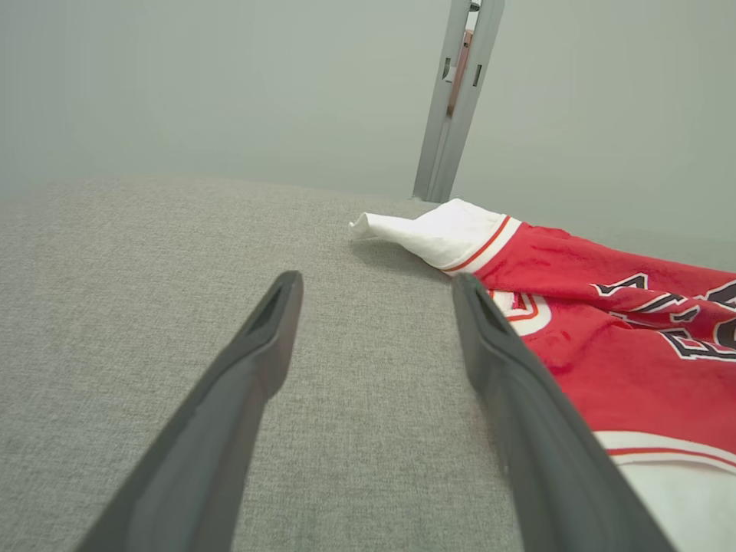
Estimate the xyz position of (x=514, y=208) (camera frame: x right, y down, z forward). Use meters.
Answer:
(0.302, -0.140, 0.773)

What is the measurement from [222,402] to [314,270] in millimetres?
226

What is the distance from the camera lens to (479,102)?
654 millimetres

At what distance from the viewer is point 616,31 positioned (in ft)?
1.931

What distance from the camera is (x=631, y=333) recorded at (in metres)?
0.244

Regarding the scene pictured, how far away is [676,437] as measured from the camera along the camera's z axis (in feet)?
0.660

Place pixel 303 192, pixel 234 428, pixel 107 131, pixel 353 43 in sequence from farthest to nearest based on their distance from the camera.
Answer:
pixel 107 131
pixel 353 43
pixel 303 192
pixel 234 428

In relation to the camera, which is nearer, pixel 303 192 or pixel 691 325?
pixel 691 325

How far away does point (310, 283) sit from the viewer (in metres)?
0.278

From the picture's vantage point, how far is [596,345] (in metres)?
0.242

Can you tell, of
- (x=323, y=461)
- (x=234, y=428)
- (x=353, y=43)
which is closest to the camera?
(x=234, y=428)

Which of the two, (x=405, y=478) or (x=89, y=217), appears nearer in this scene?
(x=405, y=478)

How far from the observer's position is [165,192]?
0.379m

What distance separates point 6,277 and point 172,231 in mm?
114

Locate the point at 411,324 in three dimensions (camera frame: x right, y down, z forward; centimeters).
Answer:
(2.9, 3.3, 25.7)

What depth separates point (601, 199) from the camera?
2.511 feet

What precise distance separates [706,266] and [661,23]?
45.2 centimetres

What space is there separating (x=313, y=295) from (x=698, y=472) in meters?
0.237

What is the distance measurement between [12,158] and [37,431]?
800 mm

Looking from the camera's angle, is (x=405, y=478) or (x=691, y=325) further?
(x=691, y=325)

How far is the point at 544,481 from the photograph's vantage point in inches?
2.31

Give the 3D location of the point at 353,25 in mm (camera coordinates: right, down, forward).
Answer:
(-24, -408, 590)

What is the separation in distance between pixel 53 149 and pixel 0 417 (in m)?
0.728
